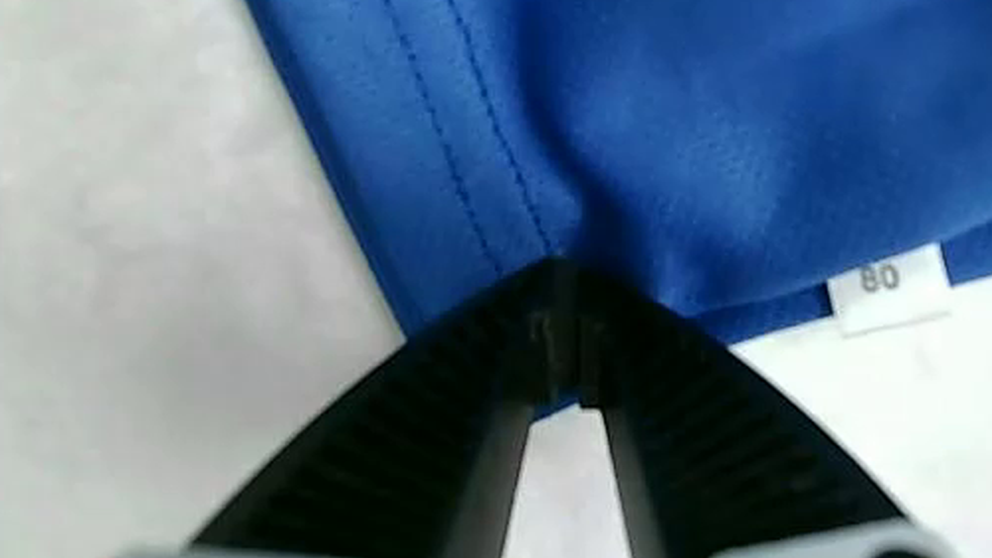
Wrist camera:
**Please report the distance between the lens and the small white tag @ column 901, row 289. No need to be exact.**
12 cm from the camera.

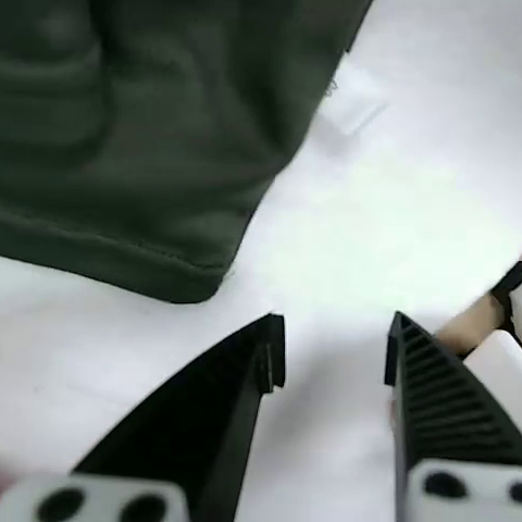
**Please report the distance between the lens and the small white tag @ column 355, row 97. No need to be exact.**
15 cm from the camera.

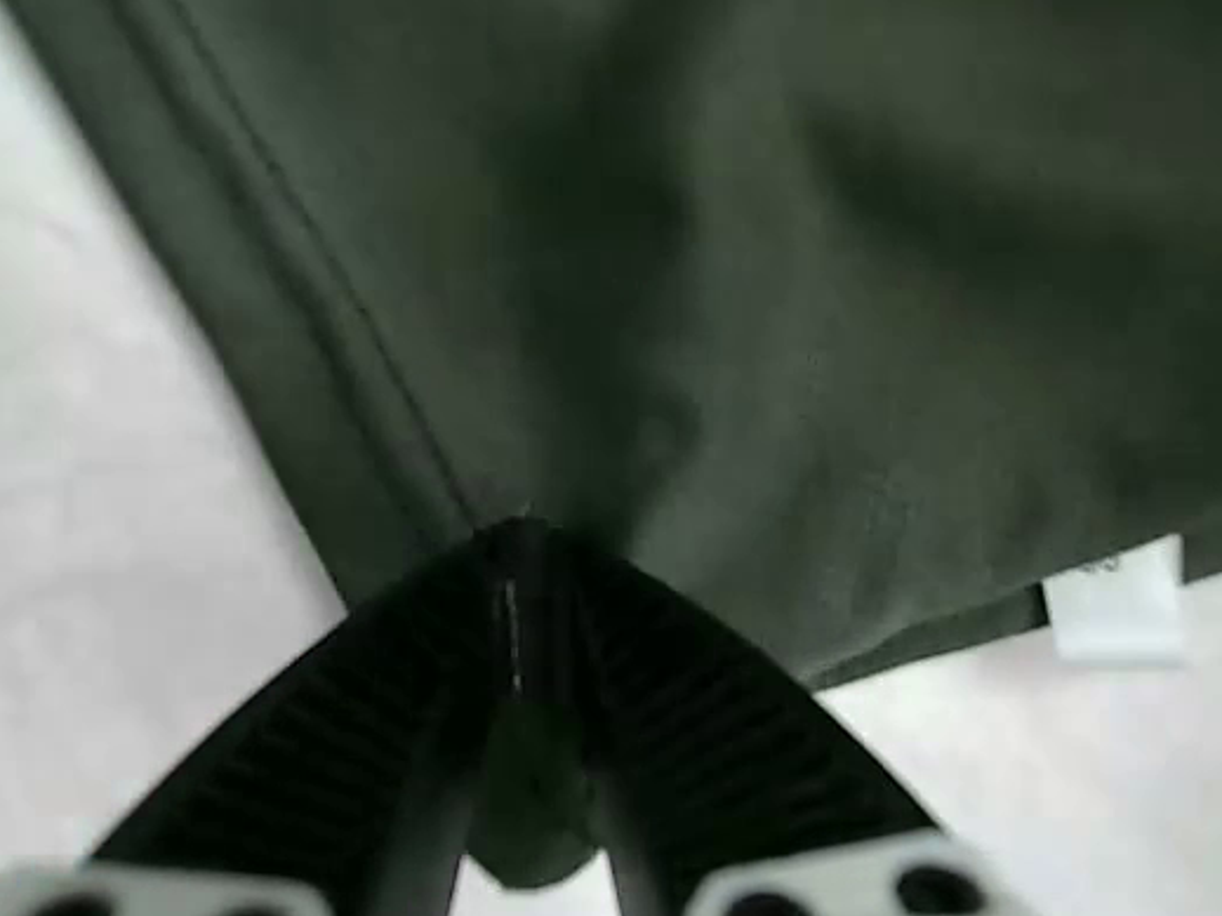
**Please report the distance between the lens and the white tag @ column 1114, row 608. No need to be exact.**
14 cm from the camera.

